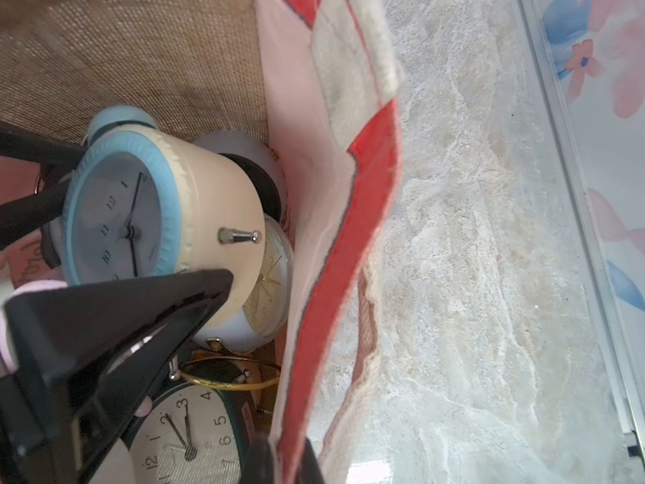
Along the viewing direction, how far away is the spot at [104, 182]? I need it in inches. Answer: About 5.9 inches
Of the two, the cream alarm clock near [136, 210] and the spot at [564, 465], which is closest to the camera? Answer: The cream alarm clock near [136, 210]
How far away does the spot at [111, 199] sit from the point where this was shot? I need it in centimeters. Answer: About 15.1 centimeters
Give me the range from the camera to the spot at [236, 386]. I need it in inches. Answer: About 7.9 inches
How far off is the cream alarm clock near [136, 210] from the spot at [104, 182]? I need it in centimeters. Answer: About 1.8 centimeters
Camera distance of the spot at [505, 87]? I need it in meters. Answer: About 0.369 meters
